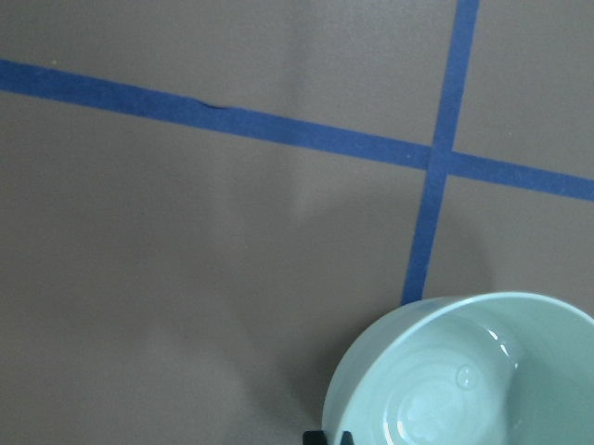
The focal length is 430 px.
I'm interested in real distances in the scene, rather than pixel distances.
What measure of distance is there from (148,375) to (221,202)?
0.072 m

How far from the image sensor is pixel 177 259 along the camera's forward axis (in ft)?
0.524

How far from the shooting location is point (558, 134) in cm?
18.8

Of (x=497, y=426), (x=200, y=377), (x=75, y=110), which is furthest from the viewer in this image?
(x=497, y=426)

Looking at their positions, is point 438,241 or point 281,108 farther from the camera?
point 438,241

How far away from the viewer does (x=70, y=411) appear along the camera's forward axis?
16.0 cm

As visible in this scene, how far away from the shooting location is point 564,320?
0.515 feet

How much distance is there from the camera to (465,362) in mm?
185

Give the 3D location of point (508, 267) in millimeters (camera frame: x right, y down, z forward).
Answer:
(95, 19, 193)

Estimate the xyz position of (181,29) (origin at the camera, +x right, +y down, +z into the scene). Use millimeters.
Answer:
(-40, -67, 148)

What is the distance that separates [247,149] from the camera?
15.9 centimetres

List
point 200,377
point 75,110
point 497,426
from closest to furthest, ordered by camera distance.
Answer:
point 75,110 < point 200,377 < point 497,426

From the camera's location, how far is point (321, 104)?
0.163 m

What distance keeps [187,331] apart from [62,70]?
10.1cm

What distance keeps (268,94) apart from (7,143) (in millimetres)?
89

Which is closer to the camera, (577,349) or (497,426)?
(577,349)

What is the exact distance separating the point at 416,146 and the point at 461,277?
0.061 m

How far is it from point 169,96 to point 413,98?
9.3 cm

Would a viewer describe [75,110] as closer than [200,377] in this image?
Yes

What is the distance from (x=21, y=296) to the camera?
150 millimetres

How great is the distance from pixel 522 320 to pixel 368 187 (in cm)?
8.1

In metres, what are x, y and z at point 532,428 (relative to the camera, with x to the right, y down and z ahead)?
(0.102, 0.088, 0.185)

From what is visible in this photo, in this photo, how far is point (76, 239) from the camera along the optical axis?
151 millimetres
